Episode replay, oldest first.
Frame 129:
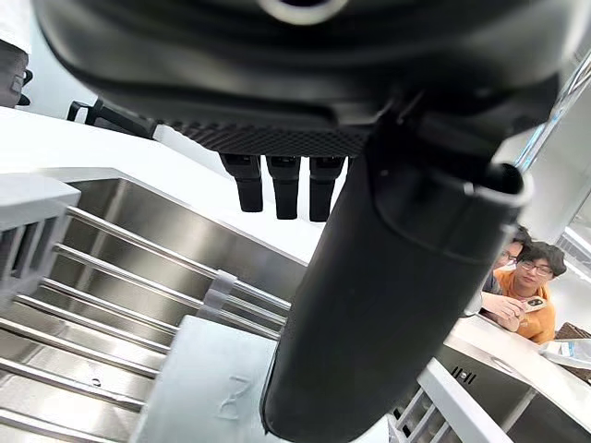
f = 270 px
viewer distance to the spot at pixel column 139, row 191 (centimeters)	33.2
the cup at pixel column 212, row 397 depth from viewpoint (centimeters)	12.2
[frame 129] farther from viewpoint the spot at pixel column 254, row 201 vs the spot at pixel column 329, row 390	spot at pixel column 254, row 201
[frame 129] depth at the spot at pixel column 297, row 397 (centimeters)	7.4
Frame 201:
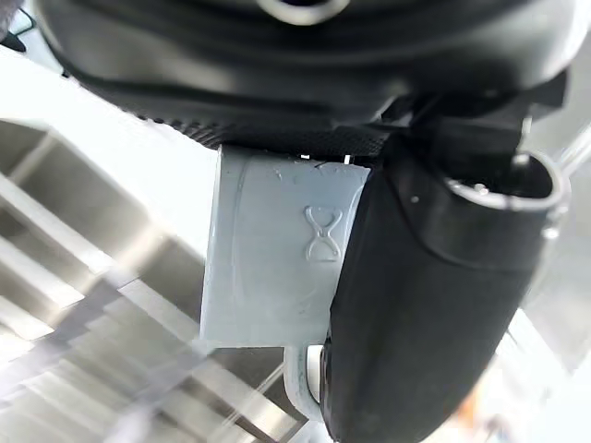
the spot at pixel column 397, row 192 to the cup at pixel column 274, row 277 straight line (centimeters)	4.2
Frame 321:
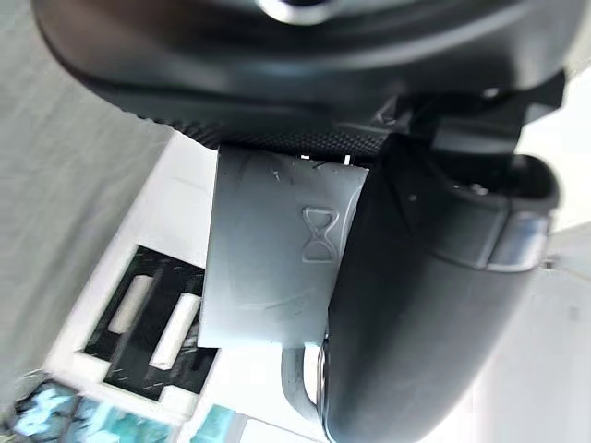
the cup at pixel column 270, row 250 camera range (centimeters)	8.1
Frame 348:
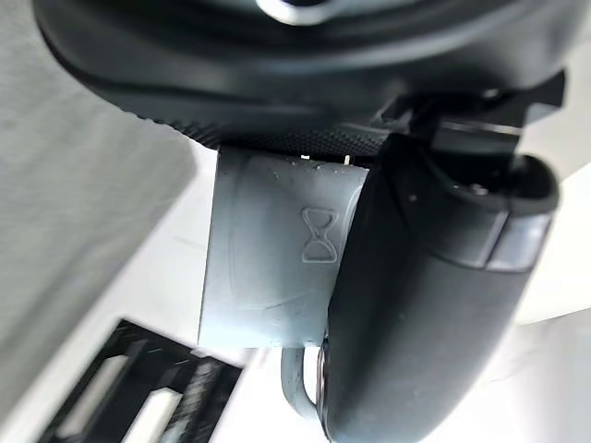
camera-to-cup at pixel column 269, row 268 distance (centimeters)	8.5
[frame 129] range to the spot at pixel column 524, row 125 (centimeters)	4.9
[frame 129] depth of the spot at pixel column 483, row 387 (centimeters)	43.2
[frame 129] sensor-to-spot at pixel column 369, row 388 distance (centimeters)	6.7
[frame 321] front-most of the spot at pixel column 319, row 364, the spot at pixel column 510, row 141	spot at pixel column 510, row 141
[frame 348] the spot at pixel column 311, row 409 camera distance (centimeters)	9.1
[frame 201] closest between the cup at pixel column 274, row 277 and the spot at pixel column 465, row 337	spot at pixel column 465, row 337
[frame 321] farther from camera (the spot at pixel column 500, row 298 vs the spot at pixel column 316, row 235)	spot at pixel column 316, row 235
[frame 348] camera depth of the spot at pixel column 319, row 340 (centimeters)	8.7
